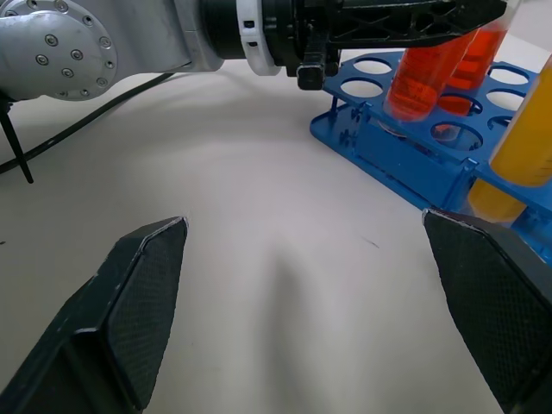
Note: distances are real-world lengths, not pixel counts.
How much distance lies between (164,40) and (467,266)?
0.17 metres

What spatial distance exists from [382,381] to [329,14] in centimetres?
16.5

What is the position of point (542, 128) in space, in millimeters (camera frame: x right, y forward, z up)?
(117, 145, 33)

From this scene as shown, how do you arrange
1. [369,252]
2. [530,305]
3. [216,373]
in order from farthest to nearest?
[369,252]
[216,373]
[530,305]

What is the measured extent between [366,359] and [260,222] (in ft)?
0.30

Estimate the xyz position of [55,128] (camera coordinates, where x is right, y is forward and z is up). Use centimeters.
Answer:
(-16.4, 25.6, 5.9)

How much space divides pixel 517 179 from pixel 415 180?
0.05 metres

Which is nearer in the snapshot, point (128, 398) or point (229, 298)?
point (128, 398)

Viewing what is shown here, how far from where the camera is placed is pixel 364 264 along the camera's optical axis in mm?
181

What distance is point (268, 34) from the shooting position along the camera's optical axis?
0.17 meters

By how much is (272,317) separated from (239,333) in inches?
0.67

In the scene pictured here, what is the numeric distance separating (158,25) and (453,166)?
0.568 feet

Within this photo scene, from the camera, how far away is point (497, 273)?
68 mm

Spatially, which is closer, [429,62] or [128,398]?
[128,398]

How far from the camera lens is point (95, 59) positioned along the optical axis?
170mm

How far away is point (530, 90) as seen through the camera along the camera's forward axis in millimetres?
147

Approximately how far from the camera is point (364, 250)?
18.8cm

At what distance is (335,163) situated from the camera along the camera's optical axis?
24.2cm

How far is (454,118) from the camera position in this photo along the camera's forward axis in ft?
0.66

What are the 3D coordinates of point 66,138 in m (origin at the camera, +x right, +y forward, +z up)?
(-0.150, 0.247, 0.050)

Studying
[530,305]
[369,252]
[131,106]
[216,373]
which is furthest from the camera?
[131,106]

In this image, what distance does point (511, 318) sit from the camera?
0.06 metres

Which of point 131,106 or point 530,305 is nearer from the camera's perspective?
point 530,305
